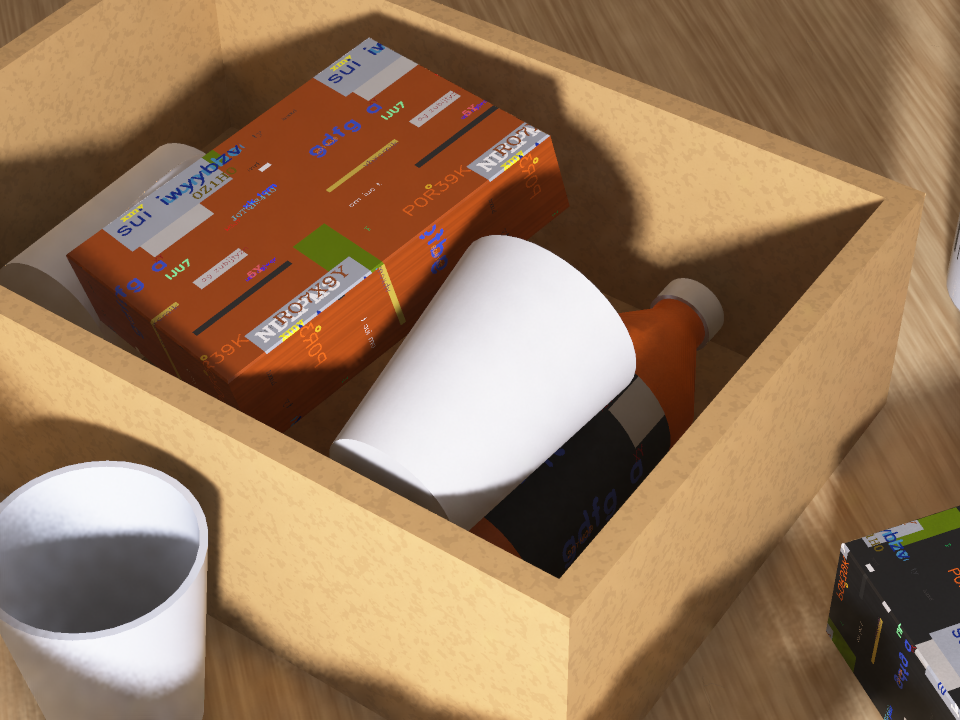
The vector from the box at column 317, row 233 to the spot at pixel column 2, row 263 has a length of 8 inches.
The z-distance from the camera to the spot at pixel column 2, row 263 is 35 inches.
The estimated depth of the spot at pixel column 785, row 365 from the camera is 28 inches.
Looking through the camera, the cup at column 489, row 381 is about 27 inches away.
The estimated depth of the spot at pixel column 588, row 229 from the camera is 35 inches.
